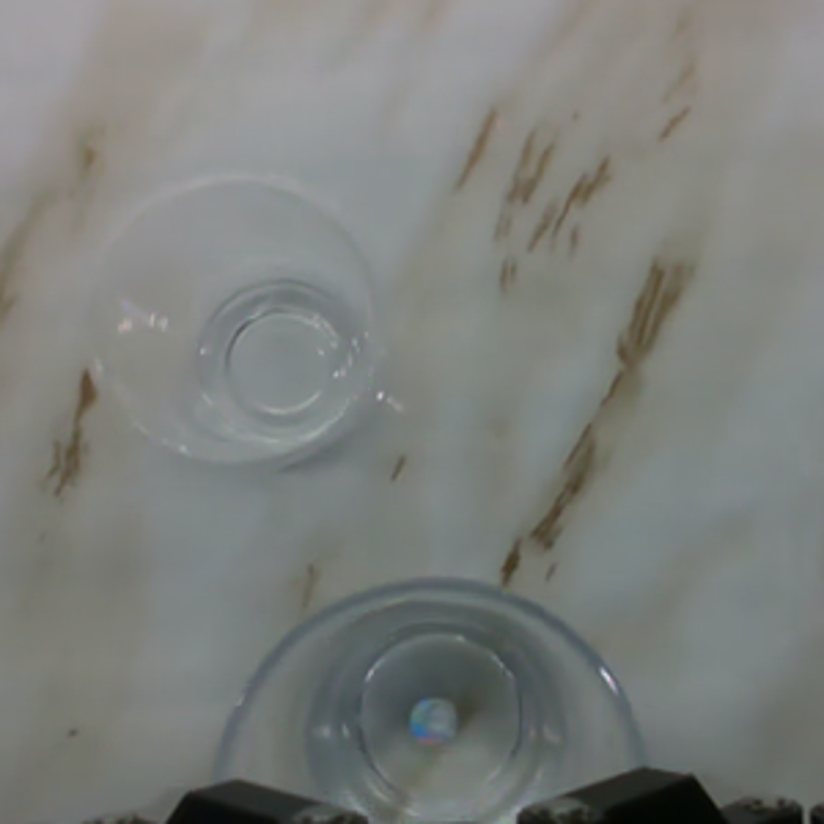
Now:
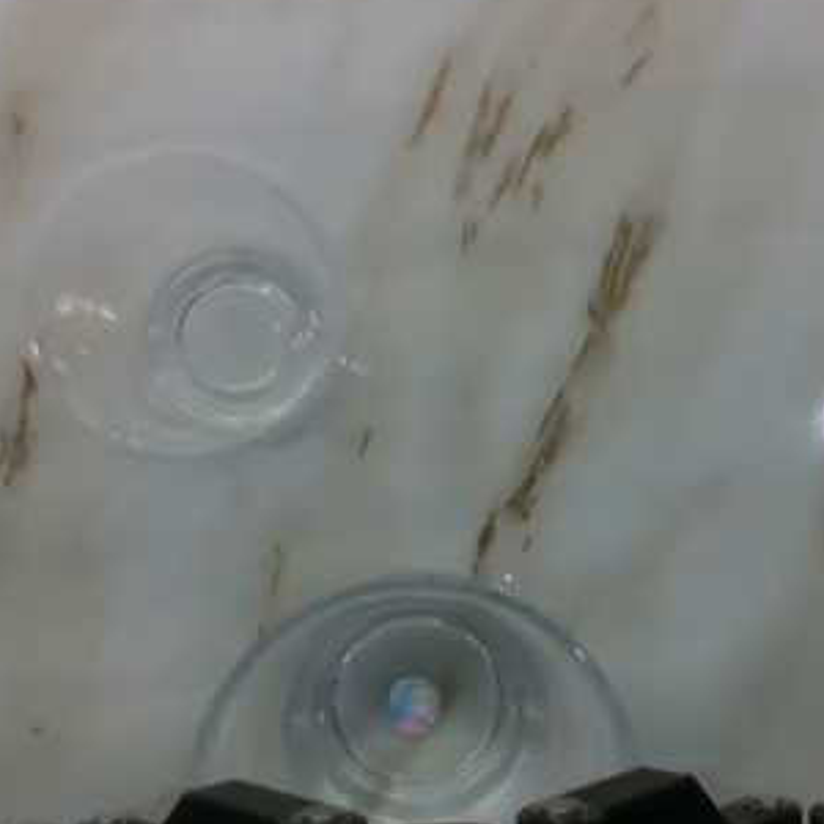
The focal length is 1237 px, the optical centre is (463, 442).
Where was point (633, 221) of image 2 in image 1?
[664, 267]
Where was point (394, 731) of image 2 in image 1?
[413, 745]
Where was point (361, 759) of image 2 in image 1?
[382, 772]
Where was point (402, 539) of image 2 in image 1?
[432, 563]
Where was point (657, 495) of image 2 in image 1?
[680, 531]
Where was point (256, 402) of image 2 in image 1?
[298, 425]
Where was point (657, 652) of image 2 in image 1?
[675, 684]
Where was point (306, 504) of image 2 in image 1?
[341, 525]
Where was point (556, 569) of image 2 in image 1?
[579, 599]
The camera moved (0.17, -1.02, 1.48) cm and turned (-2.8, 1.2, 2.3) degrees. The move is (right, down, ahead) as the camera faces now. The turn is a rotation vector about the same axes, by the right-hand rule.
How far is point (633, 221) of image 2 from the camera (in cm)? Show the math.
Match in image 1: (664, 267)
Lens distortion: small
With the camera's turn undone = (664, 267) rotated by (2.8, -1.2, -2.3) degrees = (631, 198)
Parallax in y = 198 - 221 = -23 px
Pixels from centre = 198 - 442 = -244 px
Depth = (focal length · move down - pixels from centre · move ahead) / parallax = (1237 · (-1.02) - (-244) · 1.48) / (-23) = (-1261.74 - (-361.12)) / (-23) = -900.62 / (-23) = 39.2 cm
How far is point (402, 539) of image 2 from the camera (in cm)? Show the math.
Match in image 1: (432, 563)
Lens distortion: small
With the camera's turn undone = (432, 563) rotated by (2.8, -1.2, -2.3) degrees = (410, 504)
Parallax in y = 504 - 539 = -35 px
Pixels from centre = 504 - 442 = 62 px
Depth = (focal length · move down - pixels from centre · move ahead) / parallax = (1237 · (-1.02) - 62 · 1.48) / (-35) = (-1261.74 - 91.76) / (-35) = -1353.5 / (-35) = 38.7 cm
